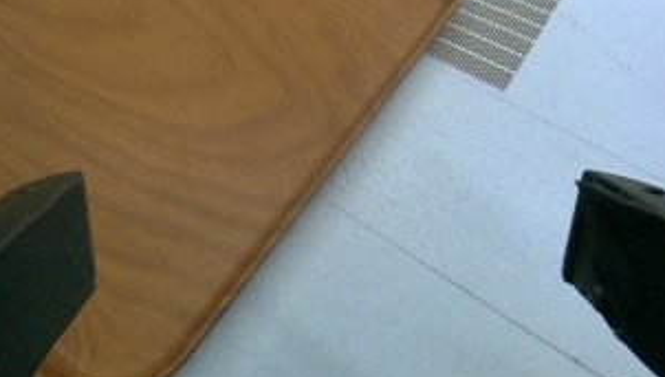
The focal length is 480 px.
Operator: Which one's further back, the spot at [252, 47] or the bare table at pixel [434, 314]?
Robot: The spot at [252, 47].
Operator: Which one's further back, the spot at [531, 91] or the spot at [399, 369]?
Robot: The spot at [531, 91].
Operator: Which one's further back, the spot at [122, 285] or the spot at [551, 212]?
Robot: The spot at [551, 212].
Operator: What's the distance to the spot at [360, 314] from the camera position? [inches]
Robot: Around 7.0 inches.
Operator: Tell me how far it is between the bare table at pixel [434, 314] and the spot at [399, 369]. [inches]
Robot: Around 0.9 inches.
